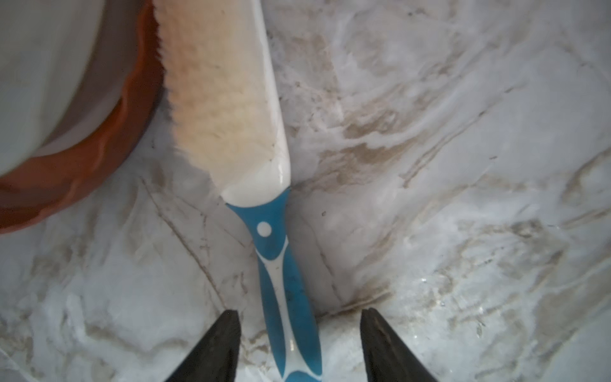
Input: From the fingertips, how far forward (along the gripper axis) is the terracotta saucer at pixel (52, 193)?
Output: 0.029 meters
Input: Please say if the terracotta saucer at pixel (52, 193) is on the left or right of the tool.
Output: Left
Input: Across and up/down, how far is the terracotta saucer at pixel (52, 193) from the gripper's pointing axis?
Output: 0.117 meters to the left, 0.045 meters up
